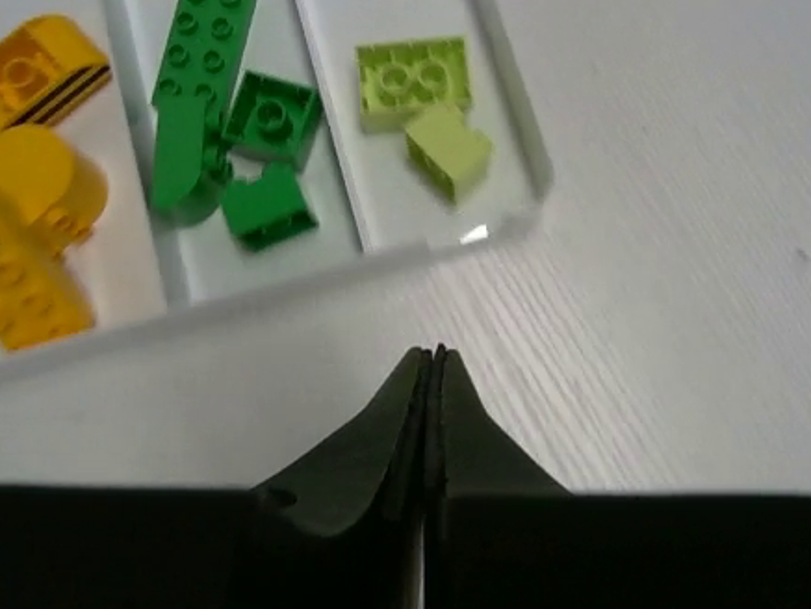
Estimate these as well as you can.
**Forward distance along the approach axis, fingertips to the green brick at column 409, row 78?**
17.2 centimeters

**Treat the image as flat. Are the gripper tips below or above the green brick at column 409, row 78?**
Below

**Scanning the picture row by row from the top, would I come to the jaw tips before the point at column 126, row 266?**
No

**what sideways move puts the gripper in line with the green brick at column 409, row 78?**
Left: 1.8 centimeters

